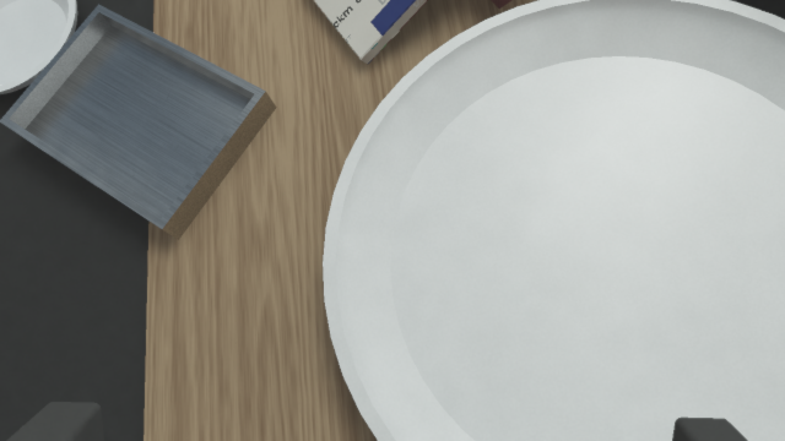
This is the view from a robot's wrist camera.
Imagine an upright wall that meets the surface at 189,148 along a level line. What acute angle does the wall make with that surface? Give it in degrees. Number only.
90
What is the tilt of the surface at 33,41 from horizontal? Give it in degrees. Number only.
0
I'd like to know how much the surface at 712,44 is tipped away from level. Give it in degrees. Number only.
31
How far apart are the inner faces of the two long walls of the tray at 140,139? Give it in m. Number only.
0.056
